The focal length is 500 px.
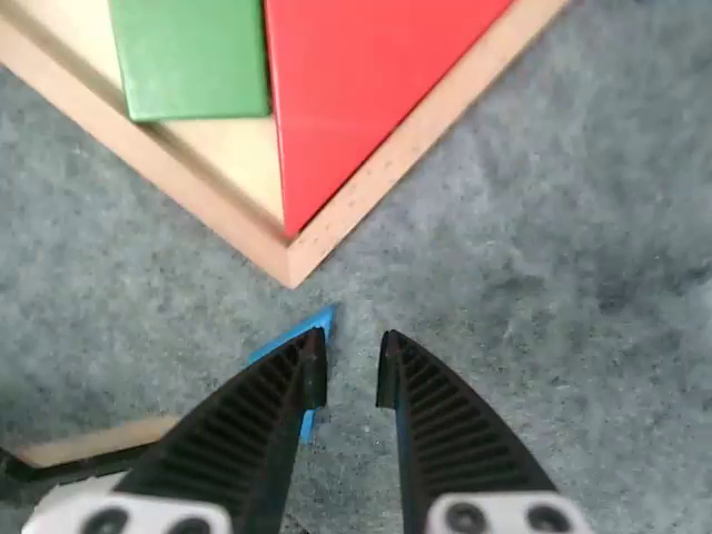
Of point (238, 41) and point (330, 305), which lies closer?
point (238, 41)

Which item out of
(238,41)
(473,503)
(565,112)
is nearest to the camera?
(473,503)

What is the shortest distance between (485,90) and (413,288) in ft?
0.20

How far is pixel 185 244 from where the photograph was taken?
6.03 inches

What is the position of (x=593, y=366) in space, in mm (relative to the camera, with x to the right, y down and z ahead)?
(82, 36, 171)

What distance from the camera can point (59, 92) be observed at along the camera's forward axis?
0.13 m

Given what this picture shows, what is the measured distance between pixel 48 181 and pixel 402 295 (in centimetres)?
10.9

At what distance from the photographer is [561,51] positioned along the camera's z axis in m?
0.14

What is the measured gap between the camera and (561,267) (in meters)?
0.16

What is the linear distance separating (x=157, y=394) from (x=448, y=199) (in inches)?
4.54

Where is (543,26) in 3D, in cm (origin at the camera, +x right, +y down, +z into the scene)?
(5.1, -6.2, 13.5)

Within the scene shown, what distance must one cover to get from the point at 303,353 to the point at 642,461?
0.15 meters

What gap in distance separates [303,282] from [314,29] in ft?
0.24

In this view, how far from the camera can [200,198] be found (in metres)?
0.14

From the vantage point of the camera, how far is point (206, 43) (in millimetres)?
123

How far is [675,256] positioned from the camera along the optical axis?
0.16 meters

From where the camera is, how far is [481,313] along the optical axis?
16.3cm

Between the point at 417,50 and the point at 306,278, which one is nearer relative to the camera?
the point at 417,50

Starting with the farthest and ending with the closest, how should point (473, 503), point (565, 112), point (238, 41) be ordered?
point (565, 112) > point (238, 41) > point (473, 503)

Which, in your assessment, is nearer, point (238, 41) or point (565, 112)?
point (238, 41)

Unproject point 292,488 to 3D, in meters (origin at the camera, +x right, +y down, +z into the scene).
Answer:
(-0.021, 0.083, 0.184)

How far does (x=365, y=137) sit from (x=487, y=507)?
0.09 meters

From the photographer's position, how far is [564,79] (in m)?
0.14
